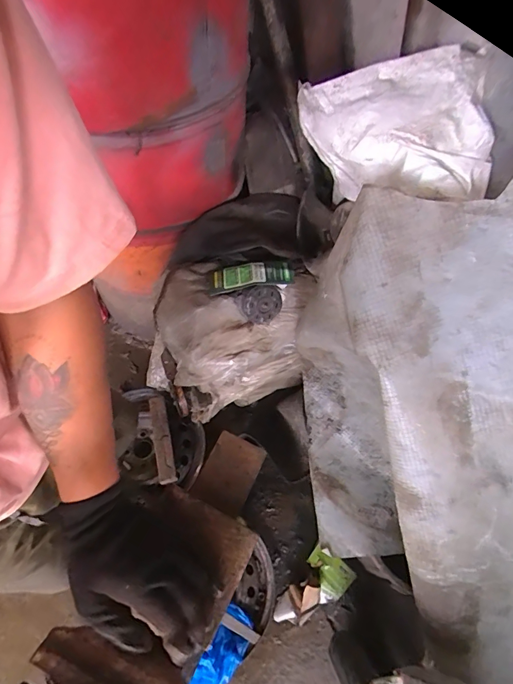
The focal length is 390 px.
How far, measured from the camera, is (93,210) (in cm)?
26.8

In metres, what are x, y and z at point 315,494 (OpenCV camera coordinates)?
(0.164, 0.424, 1.080)

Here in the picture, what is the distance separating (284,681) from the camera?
1.08m

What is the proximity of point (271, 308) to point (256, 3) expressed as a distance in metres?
0.82

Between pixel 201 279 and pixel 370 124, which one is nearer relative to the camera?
pixel 370 124

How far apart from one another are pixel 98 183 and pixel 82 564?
0.32 m

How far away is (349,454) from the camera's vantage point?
43.89 inches

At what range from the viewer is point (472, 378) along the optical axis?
720mm

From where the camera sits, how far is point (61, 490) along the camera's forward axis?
0.36m

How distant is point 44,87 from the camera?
0.20 metres

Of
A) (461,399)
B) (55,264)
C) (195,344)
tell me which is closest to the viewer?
(55,264)

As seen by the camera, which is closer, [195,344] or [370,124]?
[370,124]

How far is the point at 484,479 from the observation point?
768 millimetres

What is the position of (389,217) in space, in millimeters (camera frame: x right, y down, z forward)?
(221, -208, 650)

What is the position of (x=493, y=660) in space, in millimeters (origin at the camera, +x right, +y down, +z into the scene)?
(513, 690, 845)

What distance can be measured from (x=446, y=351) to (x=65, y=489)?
2.127 ft

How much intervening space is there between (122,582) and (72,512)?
0.266 feet

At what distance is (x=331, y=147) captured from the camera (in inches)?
30.98

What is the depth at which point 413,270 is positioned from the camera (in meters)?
0.68

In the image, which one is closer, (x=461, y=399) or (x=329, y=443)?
(x=461, y=399)

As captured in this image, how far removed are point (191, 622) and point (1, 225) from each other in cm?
35.4

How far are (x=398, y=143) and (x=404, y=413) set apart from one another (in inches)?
21.17

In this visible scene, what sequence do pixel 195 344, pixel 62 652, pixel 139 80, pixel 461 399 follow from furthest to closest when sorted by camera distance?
pixel 195 344, pixel 461 399, pixel 139 80, pixel 62 652
